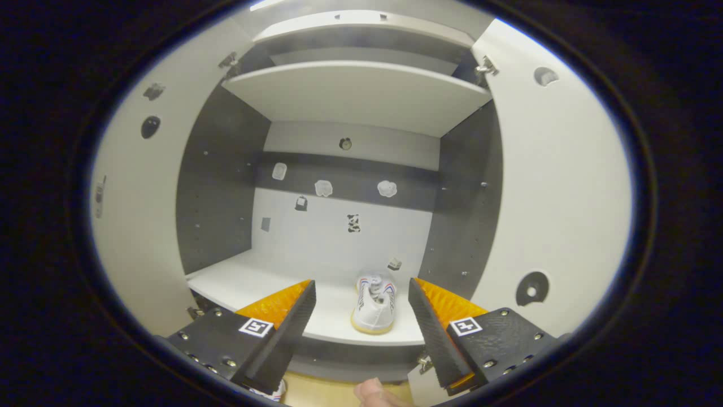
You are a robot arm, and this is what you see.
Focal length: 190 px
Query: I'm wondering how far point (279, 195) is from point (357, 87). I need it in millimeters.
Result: 361 millimeters
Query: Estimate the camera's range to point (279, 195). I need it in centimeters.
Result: 45.9 centimeters
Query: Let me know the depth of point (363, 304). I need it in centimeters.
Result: 23.2 centimeters
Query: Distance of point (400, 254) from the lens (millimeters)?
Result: 474 millimeters
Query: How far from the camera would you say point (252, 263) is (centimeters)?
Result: 38.8 centimeters
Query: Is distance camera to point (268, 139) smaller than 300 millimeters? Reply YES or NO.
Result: NO
